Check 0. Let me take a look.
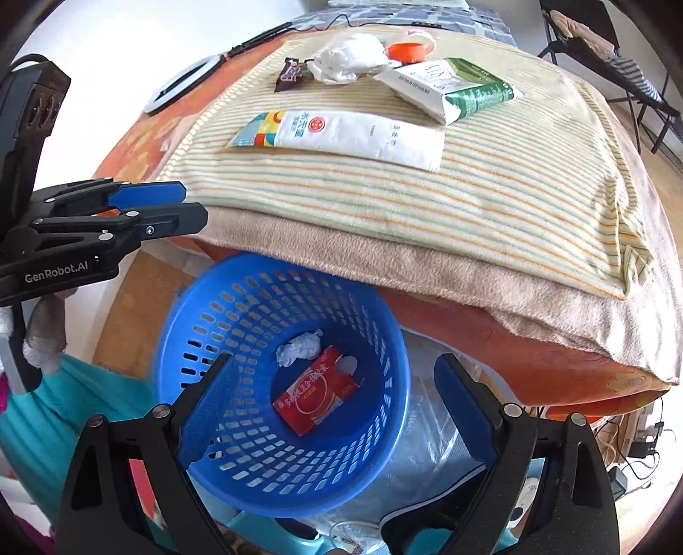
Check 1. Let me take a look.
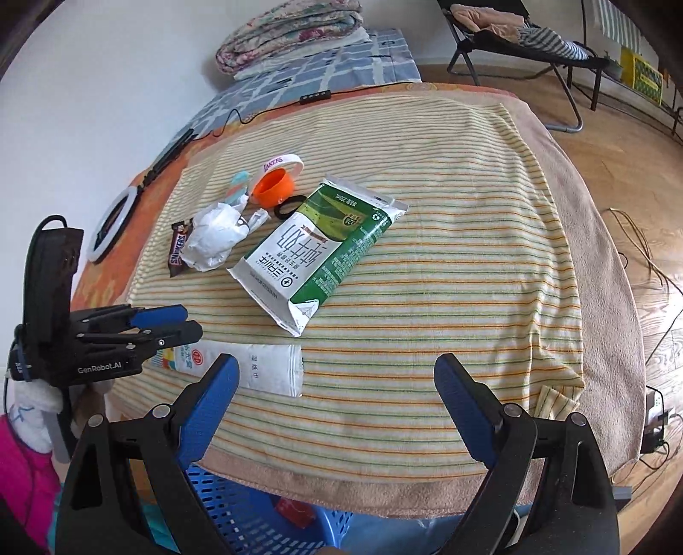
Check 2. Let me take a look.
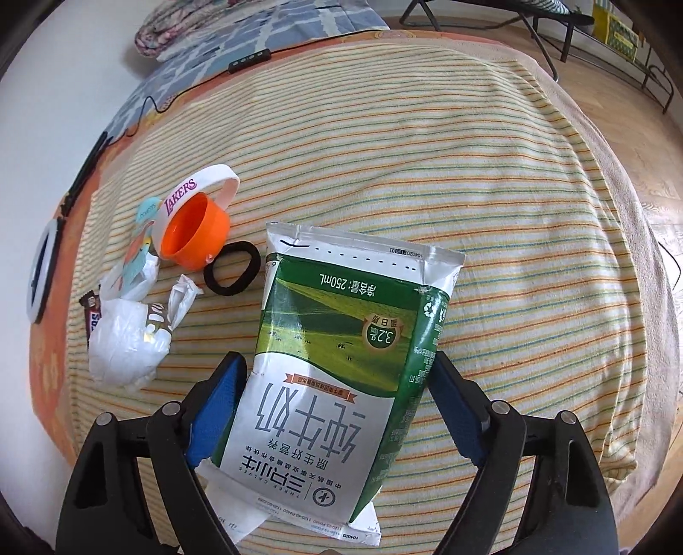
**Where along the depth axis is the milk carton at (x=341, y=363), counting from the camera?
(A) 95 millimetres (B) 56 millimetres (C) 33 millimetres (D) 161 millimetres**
A

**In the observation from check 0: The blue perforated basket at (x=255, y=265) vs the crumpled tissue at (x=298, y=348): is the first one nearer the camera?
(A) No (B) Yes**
B

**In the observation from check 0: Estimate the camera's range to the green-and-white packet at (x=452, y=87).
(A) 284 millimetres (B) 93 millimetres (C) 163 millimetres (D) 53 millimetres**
C

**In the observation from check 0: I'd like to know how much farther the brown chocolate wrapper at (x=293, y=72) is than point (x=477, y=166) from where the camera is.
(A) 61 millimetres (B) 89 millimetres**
B

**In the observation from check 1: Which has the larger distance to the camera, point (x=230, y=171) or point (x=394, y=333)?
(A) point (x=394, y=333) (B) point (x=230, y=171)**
B

